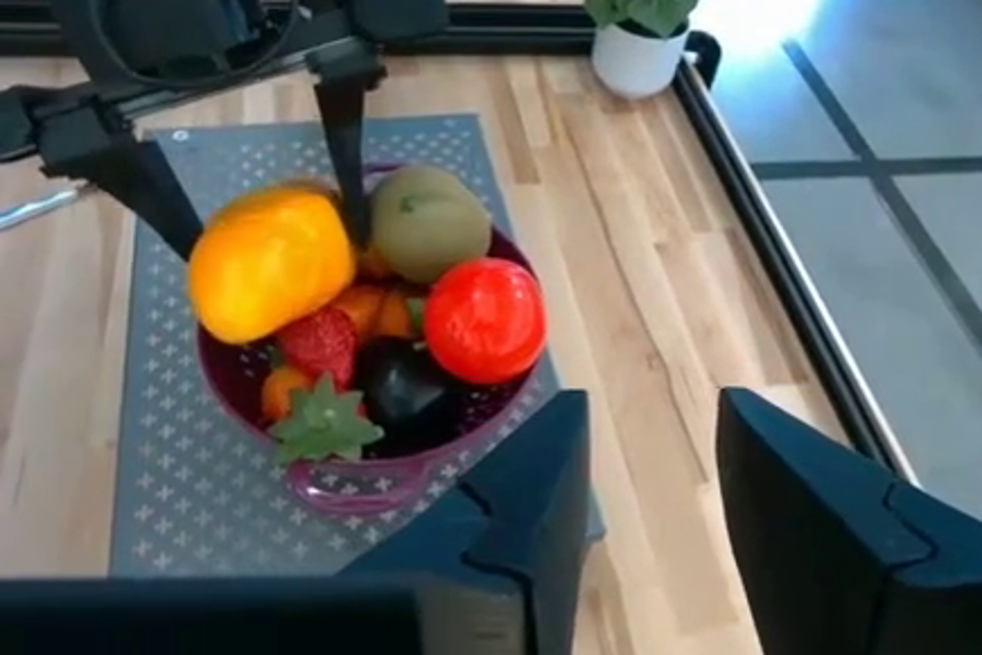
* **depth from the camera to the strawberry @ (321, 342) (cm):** 31
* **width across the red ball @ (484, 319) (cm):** 5
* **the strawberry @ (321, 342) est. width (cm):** 3
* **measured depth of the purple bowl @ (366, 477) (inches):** 11
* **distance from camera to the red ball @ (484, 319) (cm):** 30
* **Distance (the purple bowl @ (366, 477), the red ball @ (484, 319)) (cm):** 8
